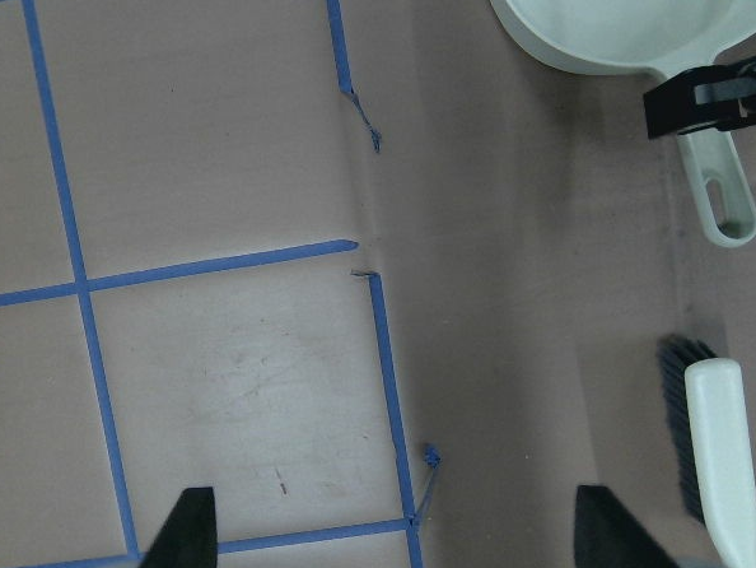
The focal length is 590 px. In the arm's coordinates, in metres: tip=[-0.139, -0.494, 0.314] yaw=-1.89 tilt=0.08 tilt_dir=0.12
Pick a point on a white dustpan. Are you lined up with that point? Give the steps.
White dustpan: pixel (589, 27)
Where the gripper would land: (386, 340)
Gap right in the picture ≈ 0.160 m
Gap up in the picture ≈ 0.242 m
Picture right, in the arm's axes = (cos(yaw), sin(yaw)) = (cos(-1.89), sin(-1.89)) = (-0.314, -0.949)
Picture up, in the arm's axes = (-sin(yaw), cos(yaw)) = (0.949, -0.314)
Move = gap right × picture right + gap up × picture up = 0.160 × (-0.314, -0.949) + 0.242 × (0.949, -0.314) = (0.179, -0.228) m
Goal = tip + move = (-0.139, -0.494) + (0.179, -0.228) = (0.040, -0.722) m
Length of the move = √(0.179² + (-0.228)²) = 0.290 m
Lined up (within 0.02 m)? 0.290 ≥ 0.02, so no
